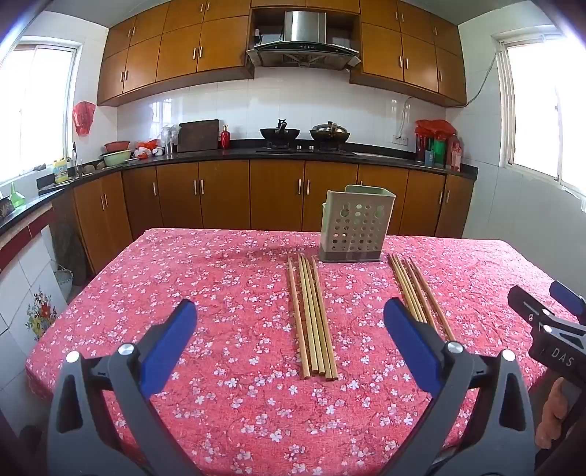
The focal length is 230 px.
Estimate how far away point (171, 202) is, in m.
1.579
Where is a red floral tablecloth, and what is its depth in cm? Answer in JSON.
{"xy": [227, 395], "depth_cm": 18.2}
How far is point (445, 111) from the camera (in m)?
1.740
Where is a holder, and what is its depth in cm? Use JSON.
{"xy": [353, 225], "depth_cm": 41.2}
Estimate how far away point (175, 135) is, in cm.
179.9
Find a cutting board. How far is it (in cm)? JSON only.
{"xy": [198, 134], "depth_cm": 182.4}
